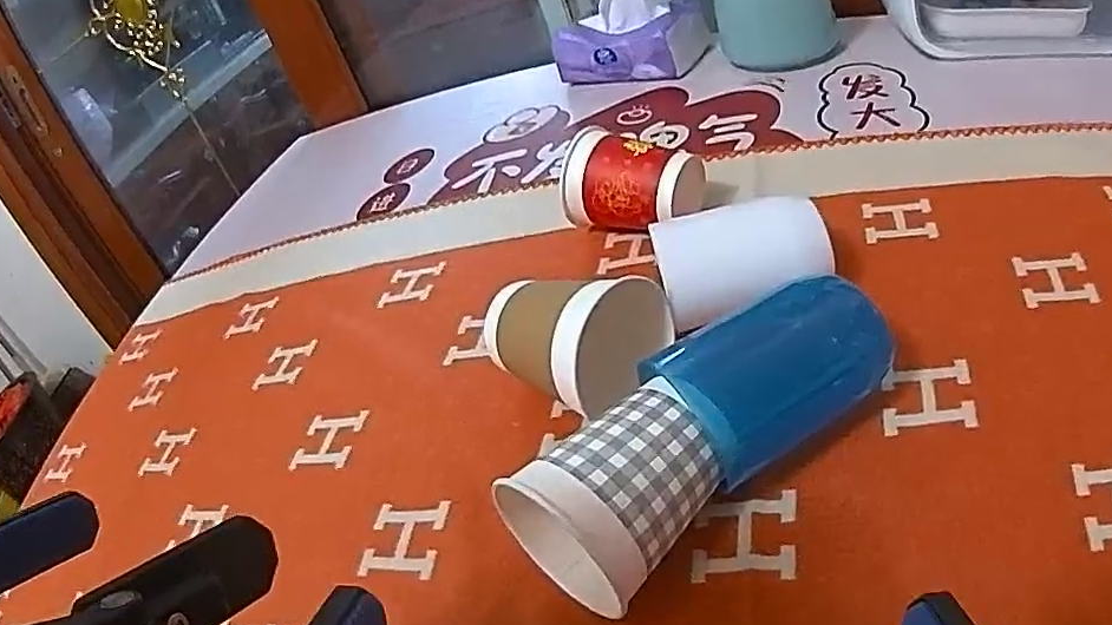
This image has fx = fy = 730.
From the camera's view, relative to the brown paper cup at <574, 341>, the white cup at <741, 255> is on the right.
the red cup at <626, 179> is the destination; in depth from the camera, the checked paper cup at <609, 480> goes farther
For the blue cup at <776, 364> to get to the brown paper cup at <574, 341>, it must be dragged across the image to the left.
